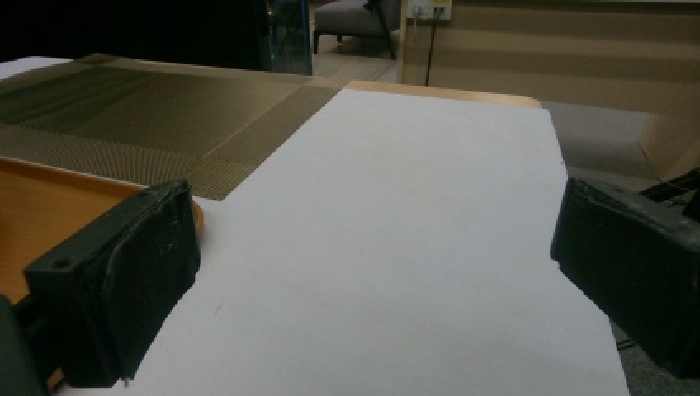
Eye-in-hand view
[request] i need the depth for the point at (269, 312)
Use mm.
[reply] 175 millimetres.
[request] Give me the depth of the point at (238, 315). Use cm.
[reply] 17.3 centimetres.
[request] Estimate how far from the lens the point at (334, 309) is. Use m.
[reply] 0.175 metres.
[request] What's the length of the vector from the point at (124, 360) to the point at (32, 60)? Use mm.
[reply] 778 millimetres.
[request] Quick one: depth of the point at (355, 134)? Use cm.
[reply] 33.9 centimetres.
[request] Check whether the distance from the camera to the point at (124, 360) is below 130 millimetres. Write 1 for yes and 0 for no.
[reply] 1
